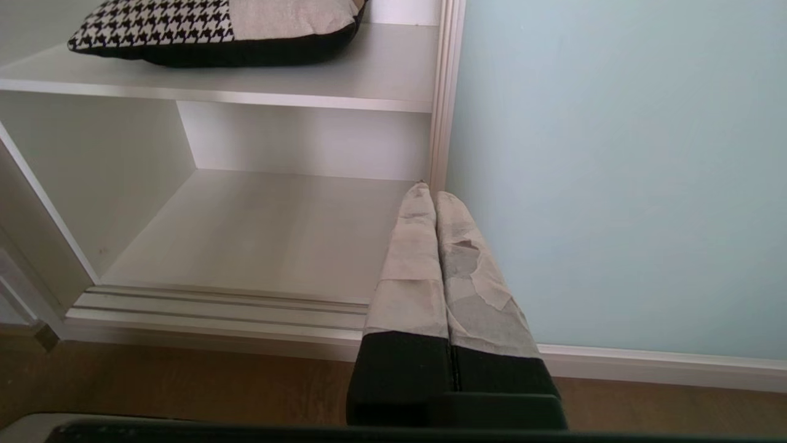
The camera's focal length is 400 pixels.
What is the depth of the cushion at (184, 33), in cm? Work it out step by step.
True span ≈ 41.5 cm
Opposite edges: (74, 33), (355, 33)
Span in the image = 355 - 74 = 281 px
Depth = focal length × true span / span in the image = 400 × 41.5 / 281 = 59.1 cm
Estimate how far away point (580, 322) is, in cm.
73.3
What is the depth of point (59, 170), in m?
0.76
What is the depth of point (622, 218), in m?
0.57
